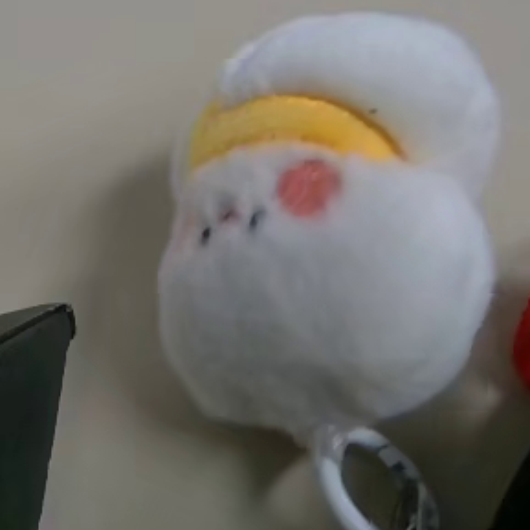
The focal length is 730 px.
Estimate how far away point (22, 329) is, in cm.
9.3
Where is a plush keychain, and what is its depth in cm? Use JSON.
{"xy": [331, 242], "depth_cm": 9.5}
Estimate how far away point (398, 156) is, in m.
0.104
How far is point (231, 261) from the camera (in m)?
0.099
